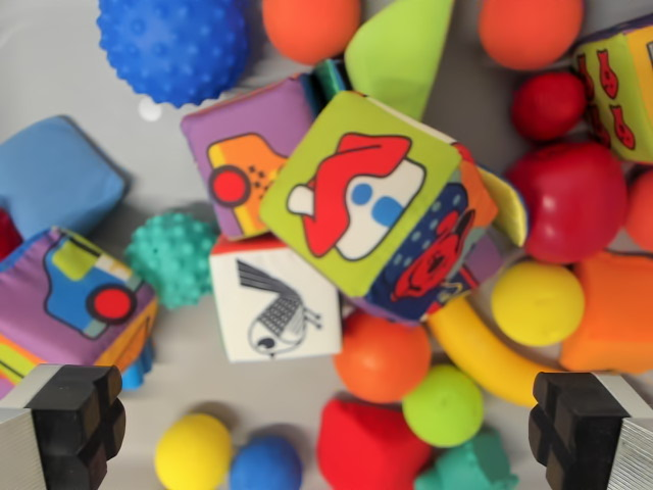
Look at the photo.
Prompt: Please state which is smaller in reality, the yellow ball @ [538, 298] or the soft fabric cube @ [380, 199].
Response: The yellow ball.

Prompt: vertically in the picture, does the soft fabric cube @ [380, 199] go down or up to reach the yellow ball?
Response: Down.

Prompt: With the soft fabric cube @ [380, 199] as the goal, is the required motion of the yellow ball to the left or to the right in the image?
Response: Left.

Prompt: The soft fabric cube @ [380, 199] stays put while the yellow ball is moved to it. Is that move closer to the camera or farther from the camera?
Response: Closer.

